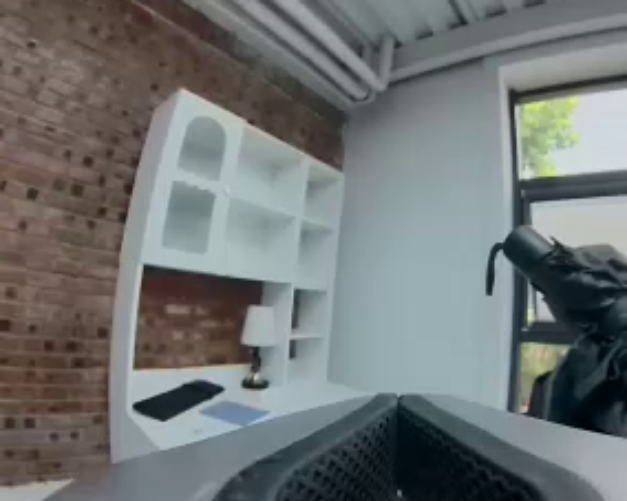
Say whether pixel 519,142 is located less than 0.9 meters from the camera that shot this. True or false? False
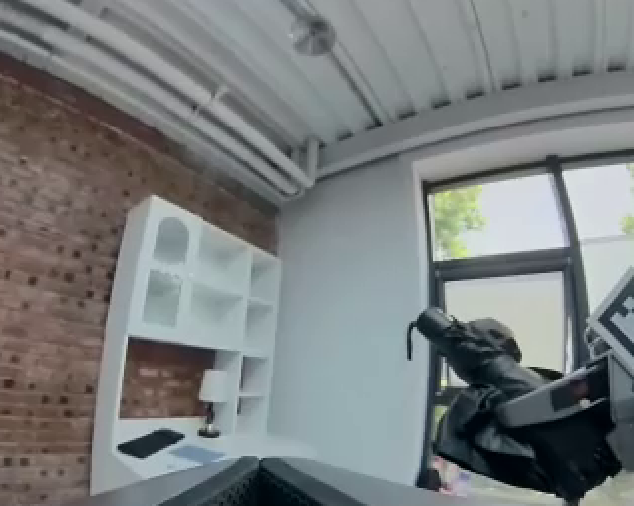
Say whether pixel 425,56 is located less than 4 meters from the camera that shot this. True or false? True
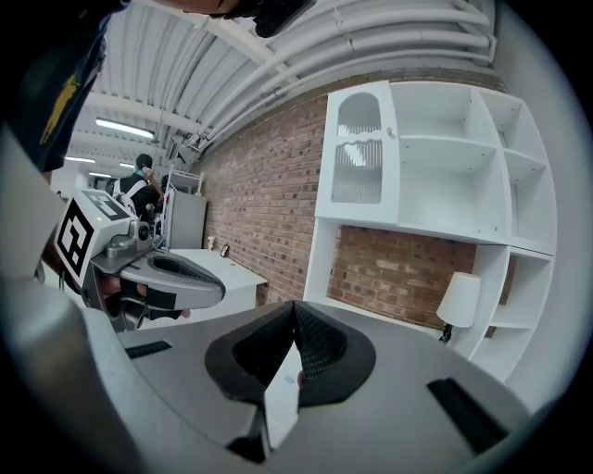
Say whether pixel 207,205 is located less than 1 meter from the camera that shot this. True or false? False
